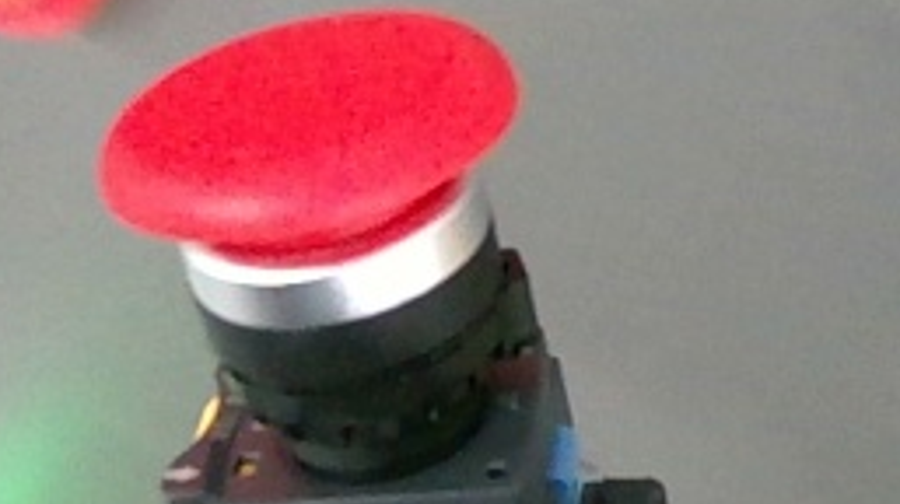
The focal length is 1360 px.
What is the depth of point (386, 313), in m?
0.119
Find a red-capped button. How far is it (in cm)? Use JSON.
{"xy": [306, 138], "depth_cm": 12.0}
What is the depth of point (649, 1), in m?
0.384
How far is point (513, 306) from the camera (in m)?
0.139
